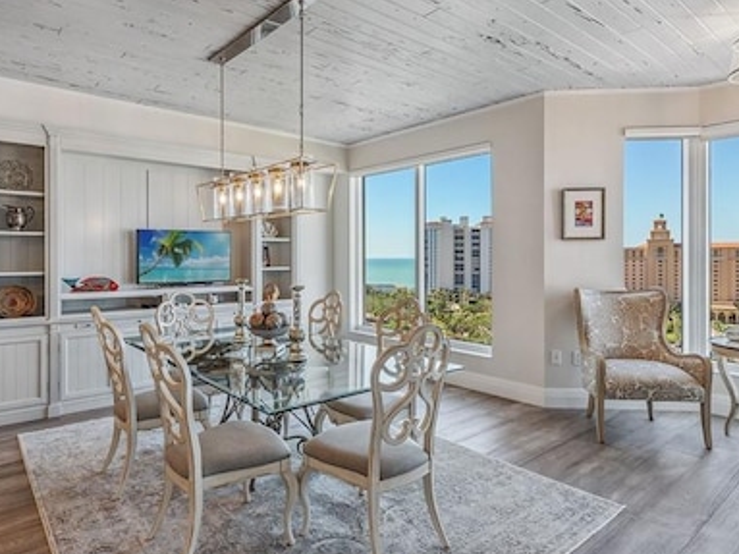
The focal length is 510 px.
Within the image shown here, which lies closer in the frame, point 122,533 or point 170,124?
point 122,533

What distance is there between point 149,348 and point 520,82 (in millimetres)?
3282

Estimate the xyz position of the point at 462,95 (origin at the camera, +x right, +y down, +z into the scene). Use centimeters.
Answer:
(77, -153, 427)

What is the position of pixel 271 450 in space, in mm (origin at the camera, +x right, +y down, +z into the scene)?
(-428, 741, 2238)

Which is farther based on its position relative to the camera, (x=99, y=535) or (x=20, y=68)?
(x=20, y=68)

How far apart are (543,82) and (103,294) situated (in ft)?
12.9

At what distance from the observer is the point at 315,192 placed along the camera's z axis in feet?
19.7

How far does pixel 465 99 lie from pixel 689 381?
2707mm

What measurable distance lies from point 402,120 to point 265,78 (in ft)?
5.59

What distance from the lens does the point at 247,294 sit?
5065mm

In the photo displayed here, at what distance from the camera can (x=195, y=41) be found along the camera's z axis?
306cm

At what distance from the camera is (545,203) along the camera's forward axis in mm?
4237

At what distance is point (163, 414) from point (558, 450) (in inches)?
97.7

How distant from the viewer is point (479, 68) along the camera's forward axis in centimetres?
364

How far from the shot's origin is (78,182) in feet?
14.3

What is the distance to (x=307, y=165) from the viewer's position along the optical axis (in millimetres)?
2776

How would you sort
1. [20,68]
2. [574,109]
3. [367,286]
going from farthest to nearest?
[367,286] > [574,109] > [20,68]

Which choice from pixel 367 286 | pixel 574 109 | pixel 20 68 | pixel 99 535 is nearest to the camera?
pixel 99 535

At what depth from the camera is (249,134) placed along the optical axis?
5.12 meters

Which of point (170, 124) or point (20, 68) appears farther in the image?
point (170, 124)

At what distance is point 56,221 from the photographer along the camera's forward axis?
12.9ft

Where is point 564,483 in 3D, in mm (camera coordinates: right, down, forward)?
(1070, 1131, 2922)

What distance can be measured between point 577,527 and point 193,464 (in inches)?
69.3
